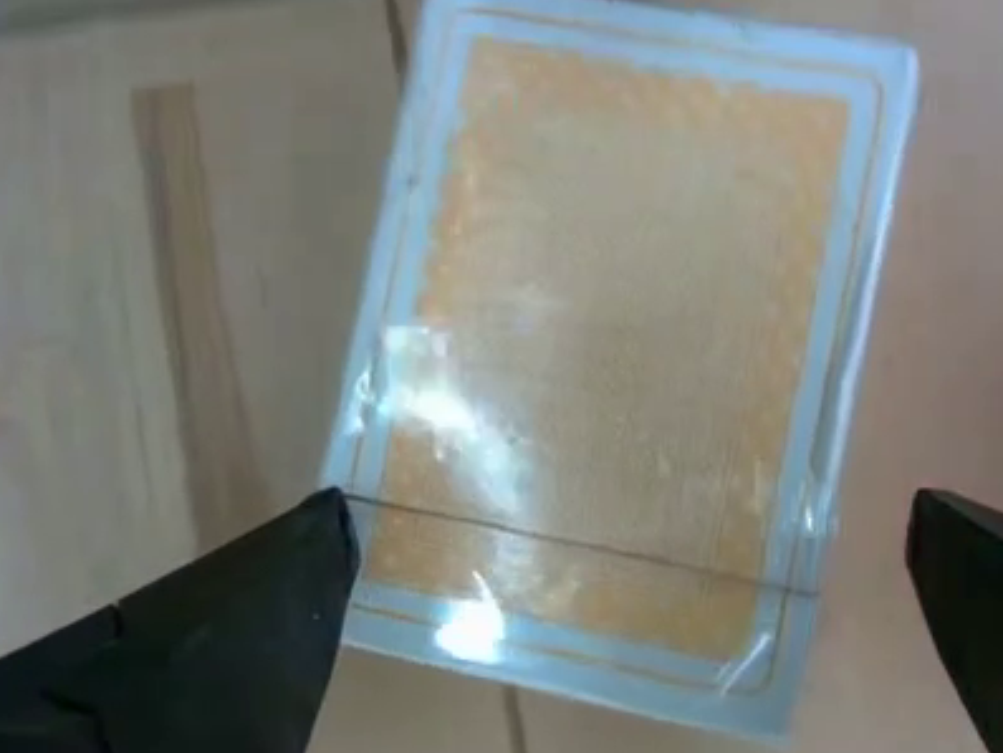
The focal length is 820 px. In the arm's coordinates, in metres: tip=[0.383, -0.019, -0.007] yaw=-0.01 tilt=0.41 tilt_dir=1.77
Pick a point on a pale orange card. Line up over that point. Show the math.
Pale orange card: at (612, 344)
Going straight down, the gripper lands at: (648, 538)
Error right in the image ~ -0.004 m
Error up in the image ~ 0.026 m
Image right, in the arm's axes = (cos(yaw), sin(yaw)) = (cos(-0.01), sin(-0.01)) = (1.000, -0.010)
Image up, in the arm's axes = (-sin(yaw), cos(yaw)) = (0.010, 1.000)
Move = error right * image right + error up * image up = -0.004 * (1.000, -0.010) + 0.026 * (0.010, 1.000) = (-0.004, 0.026) m
New position = tip + move = (0.383, -0.019) + (-0.004, 0.026) = (0.379, 0.007) m
Length of the move = sqrt((-0.004)**2 + 0.026**2) = 0.026 m
Lined up before the move (within 0.02 m)? 0.026 >= 0.02, so no
